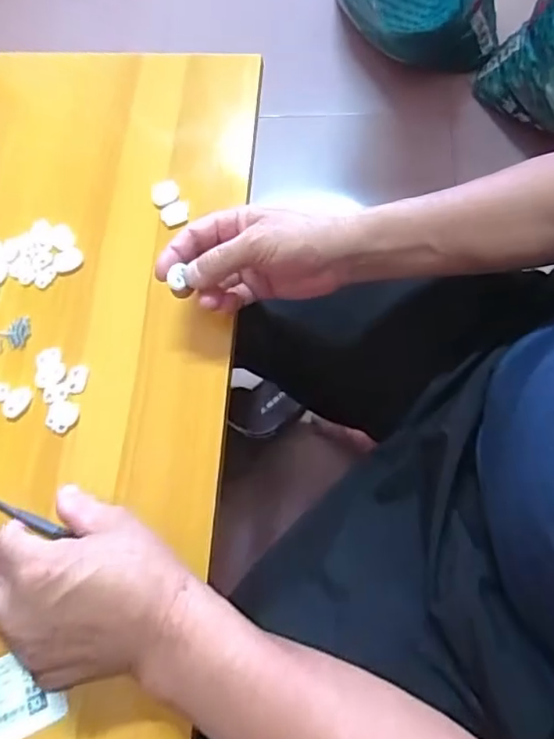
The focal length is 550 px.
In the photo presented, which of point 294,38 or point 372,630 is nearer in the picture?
point 372,630

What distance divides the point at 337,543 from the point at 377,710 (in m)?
0.18

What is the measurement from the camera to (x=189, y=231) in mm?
410

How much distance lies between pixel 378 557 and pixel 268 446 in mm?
422

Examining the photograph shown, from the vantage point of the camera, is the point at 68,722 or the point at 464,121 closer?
the point at 68,722

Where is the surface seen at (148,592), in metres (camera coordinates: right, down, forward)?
(-0.071, 0.120, 0.376)

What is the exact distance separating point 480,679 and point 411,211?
12.67 inches

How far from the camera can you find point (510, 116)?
88.0 cm

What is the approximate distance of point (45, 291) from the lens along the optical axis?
0.48 m

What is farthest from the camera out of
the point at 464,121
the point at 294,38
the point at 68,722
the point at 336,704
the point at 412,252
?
the point at 294,38

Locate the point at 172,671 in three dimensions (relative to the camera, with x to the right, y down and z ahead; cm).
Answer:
(-5.4, 15.6, 36.6)

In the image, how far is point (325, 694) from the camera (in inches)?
14.26

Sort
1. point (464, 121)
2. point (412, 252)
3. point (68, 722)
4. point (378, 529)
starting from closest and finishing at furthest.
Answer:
point (412, 252) → point (68, 722) → point (378, 529) → point (464, 121)

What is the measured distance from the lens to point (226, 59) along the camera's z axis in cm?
50.0

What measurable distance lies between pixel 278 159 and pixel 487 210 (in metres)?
0.76

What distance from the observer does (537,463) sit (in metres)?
0.36

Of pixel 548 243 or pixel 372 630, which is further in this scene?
pixel 372 630

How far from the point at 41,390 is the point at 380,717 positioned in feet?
1.05

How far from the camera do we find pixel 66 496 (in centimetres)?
43.5

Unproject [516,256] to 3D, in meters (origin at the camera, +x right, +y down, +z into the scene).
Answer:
(0.185, -0.090, 0.397)

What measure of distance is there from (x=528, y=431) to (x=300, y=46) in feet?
5.05

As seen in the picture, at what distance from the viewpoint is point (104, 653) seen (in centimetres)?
37.6

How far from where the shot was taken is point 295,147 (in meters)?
1.05
